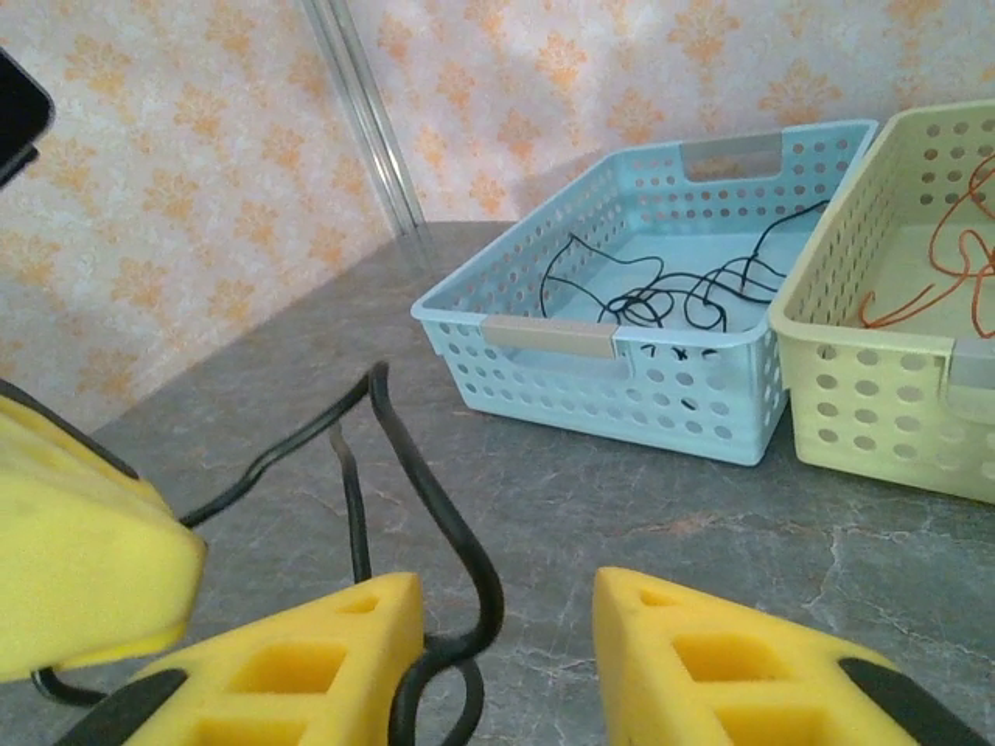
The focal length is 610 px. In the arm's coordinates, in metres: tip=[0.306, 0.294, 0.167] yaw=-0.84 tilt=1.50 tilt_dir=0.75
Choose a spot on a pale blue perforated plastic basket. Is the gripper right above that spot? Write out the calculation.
Pale blue perforated plastic basket: at (678, 387)
Spot straight below the gripper: below the picture
Error right in the picture: about 0.059 m
Error up in the picture: about 0.180 m
Picture right, in the arm's axes = (cos(yaw), sin(yaw)) = (cos(-0.84), sin(-0.84)) = (0.667, -0.745)
Picture up, in the arm's axes = (-sin(yaw), cos(yaw)) = (0.745, 0.667)
Move = error right * picture right + error up * picture up = 0.059 * (0.667, -0.745) + 0.180 * (0.745, 0.667) = (0.173, 0.076) m
Goal = tip + move = (0.306, 0.294) + (0.173, 0.076) = (0.479, 0.370) m
Distance to move = sqrt(0.173^2 + 0.076^2) = 0.189 m
Lined up (within 0.02 m)? 0.189 >= 0.02, so no
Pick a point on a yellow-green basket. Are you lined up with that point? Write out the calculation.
Yellow-green basket: at (893, 403)
Spot straight below the gripper: below the picture
Error right in the picture: about 0.132 m
Error up in the picture: about 0.134 m
Picture right, in the arm's axes = (cos(yaw), sin(yaw)) = (cos(-0.84), sin(-0.84)) = (0.667, -0.745)
Picture up, in the arm's axes = (-sin(yaw), cos(yaw)) = (0.745, 0.667)
Move = error right * picture right + error up * picture up = 0.132 * (0.667, -0.745) + 0.134 * (0.745, 0.667) = (0.188, -0.009) m
Goal = tip + move = (0.306, 0.294) + (0.188, -0.009) = (0.494, 0.285) m
Distance to move = sqrt(0.188^2 + (-0.009)^2) = 0.188 m
Lined up (within 0.02 m)? 0.188 >= 0.02, so no
